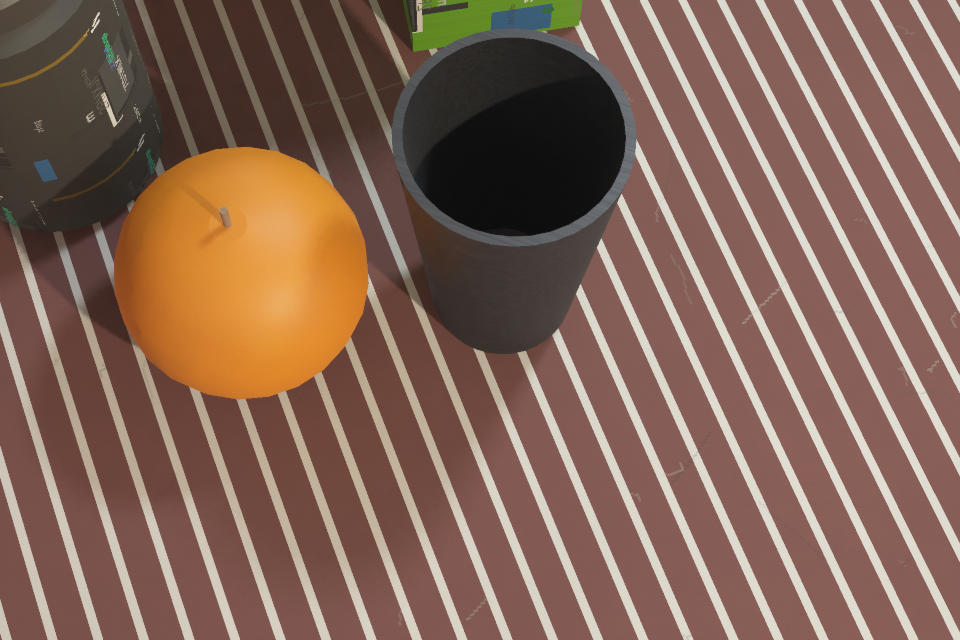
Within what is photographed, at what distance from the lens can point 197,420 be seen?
0.55 m

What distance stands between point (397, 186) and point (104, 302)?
0.11m

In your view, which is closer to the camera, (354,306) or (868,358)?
(354,306)

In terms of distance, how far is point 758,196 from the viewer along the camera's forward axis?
58.2 centimetres

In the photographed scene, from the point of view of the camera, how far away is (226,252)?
0.49 meters

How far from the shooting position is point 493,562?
532mm

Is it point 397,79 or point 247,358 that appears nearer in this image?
point 247,358

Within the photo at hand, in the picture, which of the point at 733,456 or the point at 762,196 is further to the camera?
the point at 762,196

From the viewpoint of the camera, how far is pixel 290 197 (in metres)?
0.50

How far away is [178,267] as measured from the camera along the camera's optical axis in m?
0.49

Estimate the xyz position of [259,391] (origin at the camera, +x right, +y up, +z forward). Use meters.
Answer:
(-0.070, -0.023, 0.514)

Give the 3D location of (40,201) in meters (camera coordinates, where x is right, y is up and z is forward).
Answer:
(-0.146, 0.039, 0.543)

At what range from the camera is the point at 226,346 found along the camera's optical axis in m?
0.49

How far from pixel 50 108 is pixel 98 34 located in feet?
0.09

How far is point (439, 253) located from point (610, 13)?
0.17 meters

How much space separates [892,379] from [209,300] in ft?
0.77

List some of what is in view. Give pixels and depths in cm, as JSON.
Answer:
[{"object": "cup", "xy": [511, 173], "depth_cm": 53.8}]

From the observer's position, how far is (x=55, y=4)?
1.518ft
